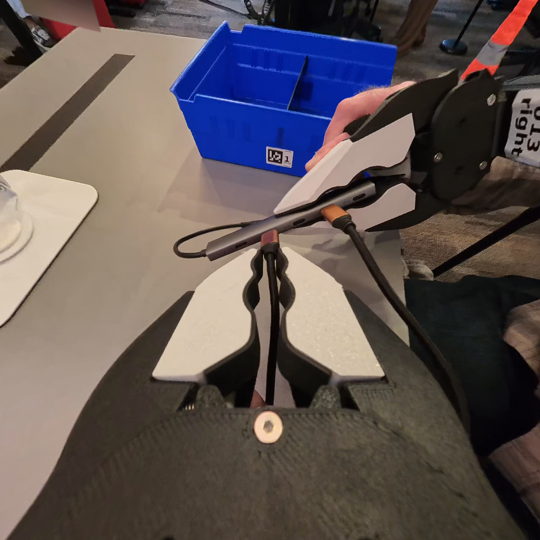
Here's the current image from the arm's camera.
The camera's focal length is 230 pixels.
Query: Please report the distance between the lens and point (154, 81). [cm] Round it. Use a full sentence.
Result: From the viewpoint of this photo, point (154, 81) is 47 cm away.
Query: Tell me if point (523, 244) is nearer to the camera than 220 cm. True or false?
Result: true
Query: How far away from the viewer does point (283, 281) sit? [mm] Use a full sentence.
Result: The range from the camera to point (283, 281) is 100 mm.
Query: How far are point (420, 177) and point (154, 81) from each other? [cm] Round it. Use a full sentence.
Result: In the real scene, point (420, 177) and point (154, 81) are separated by 57 cm, point to point.
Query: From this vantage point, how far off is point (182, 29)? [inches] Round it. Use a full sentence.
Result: The distance between the lens and point (182, 29) is 83 in.
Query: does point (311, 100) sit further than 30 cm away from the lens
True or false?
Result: true
